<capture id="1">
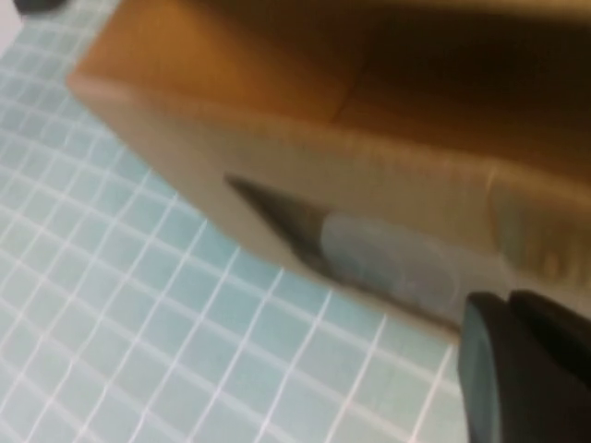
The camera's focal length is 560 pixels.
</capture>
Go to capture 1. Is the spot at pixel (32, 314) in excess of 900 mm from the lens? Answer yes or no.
no
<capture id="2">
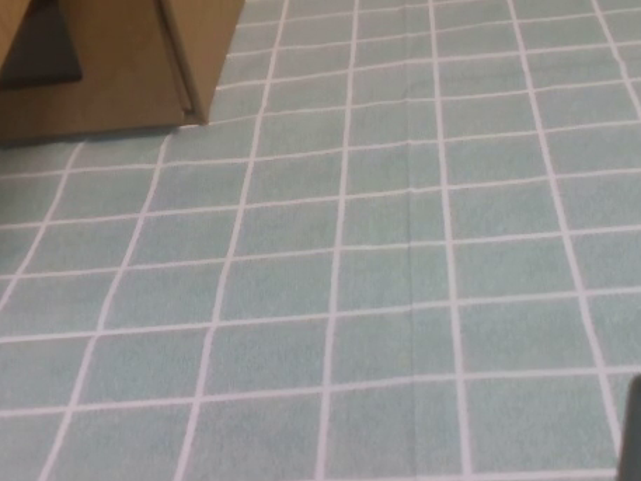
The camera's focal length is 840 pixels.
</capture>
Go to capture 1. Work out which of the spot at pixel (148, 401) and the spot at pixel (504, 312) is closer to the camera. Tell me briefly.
The spot at pixel (504, 312) is the nearer one.
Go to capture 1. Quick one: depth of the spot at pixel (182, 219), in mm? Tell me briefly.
Roughly 531 mm.
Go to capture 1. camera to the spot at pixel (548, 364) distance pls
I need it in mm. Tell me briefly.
82 mm or so.
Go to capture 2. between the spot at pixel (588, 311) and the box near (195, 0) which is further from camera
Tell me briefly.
The box near (195, 0), it's more distant.
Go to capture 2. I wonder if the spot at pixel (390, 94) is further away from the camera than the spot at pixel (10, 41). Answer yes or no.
yes
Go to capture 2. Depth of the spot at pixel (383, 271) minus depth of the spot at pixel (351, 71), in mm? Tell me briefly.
Estimated -137 mm.
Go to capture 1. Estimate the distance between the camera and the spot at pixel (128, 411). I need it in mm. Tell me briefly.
I'd estimate 458 mm.
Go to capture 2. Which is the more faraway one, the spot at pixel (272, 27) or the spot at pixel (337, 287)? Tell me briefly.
Looks like the spot at pixel (272, 27).
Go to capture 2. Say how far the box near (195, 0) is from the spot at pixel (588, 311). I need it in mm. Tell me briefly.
Best guess: 266 mm.
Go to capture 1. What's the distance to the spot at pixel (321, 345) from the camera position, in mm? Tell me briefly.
413 mm, roughly.
